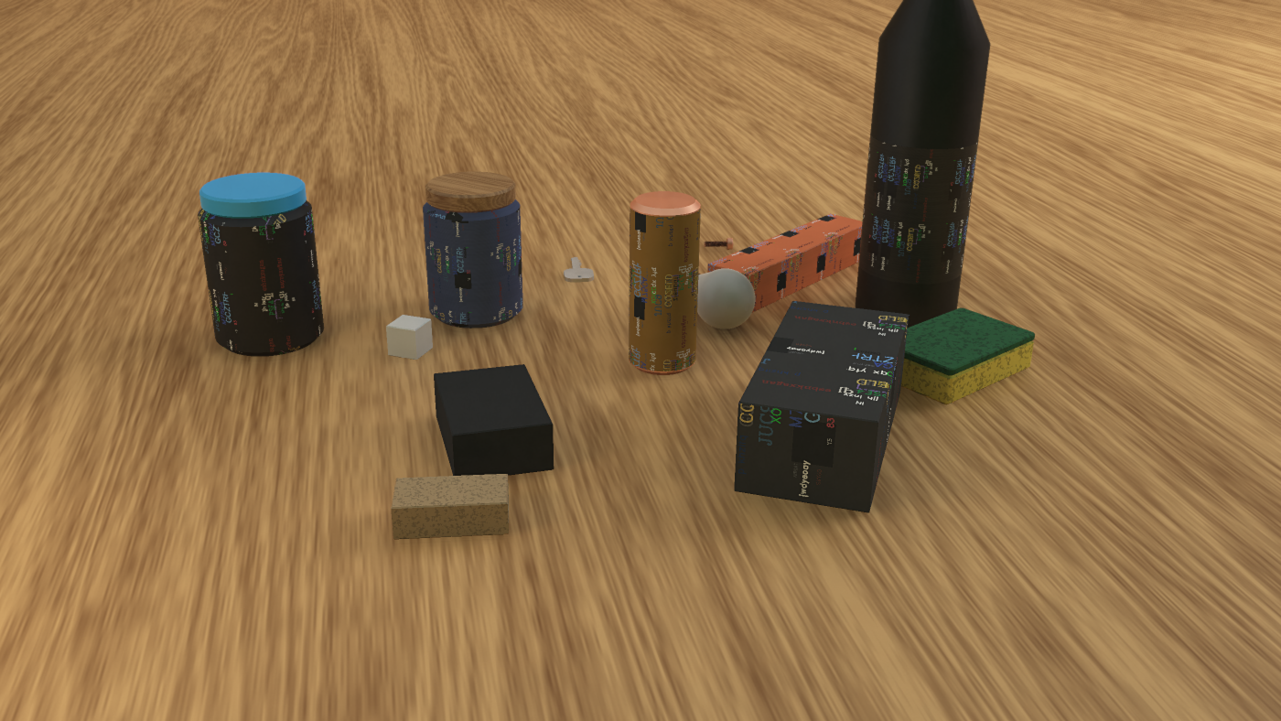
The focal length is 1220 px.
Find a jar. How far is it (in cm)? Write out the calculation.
Pixel: (261, 263)
Edges: (249, 172), (272, 355)
Size in the image = √((272 - 249)² + (355 - 172)²) = 184 px
Physical size ≈ 14.5 cm
Distance from the camera = focal length · physical size / size in the image = 1220 · 14.5 / 184 = 96.1 cm
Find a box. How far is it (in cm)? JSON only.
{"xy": [822, 406], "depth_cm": 75.3}
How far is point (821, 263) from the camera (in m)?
1.134
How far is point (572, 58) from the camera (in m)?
2.167
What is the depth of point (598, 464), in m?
0.815
